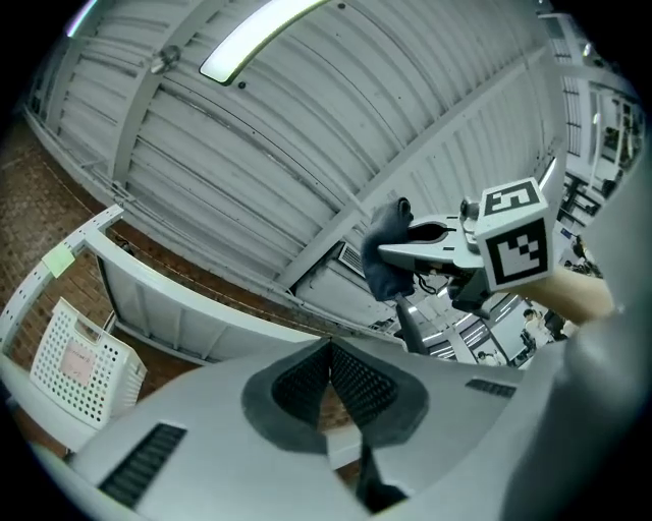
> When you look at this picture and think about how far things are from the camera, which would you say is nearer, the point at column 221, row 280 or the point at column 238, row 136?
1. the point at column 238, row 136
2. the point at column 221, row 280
1.
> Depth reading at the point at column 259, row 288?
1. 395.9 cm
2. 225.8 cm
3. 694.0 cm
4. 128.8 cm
4.
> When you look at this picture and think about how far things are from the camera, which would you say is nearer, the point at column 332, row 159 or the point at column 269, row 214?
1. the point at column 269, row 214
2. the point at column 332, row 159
2.
